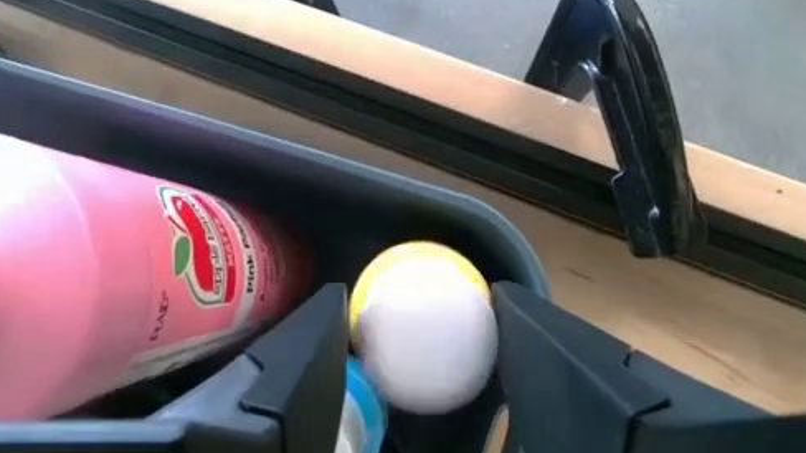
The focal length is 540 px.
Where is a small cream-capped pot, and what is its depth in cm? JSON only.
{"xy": [420, 324], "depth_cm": 9.4}
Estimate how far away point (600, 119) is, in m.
0.195
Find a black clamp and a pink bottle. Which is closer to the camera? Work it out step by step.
Black clamp: at (631, 109), depth ≈ 16.6 cm
Pink bottle: at (35, 293), depth ≈ 7.7 cm
Comparison: 7.7 < 16.6
Closer to the camera: pink bottle
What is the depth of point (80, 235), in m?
0.082
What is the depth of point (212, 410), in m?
0.058
